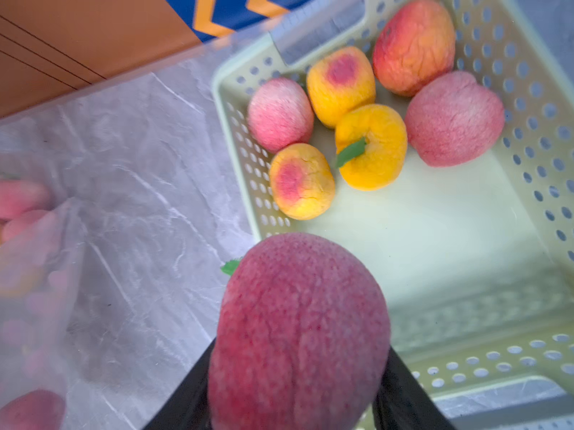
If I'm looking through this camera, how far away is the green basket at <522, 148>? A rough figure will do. 0.17 meters
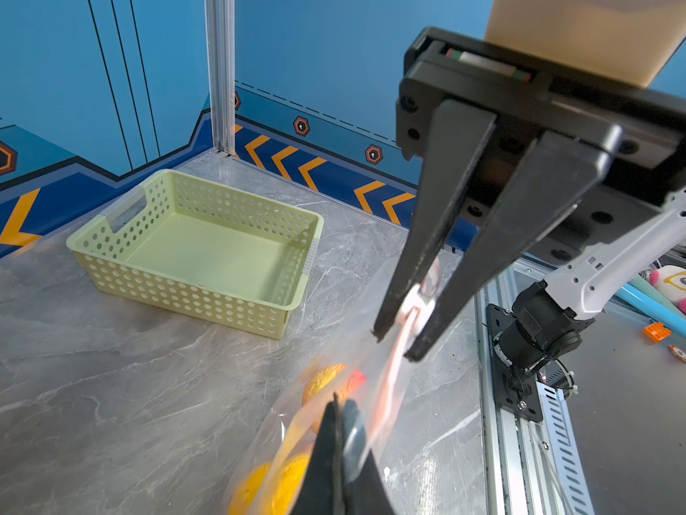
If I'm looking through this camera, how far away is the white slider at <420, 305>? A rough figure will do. 0.10 meters
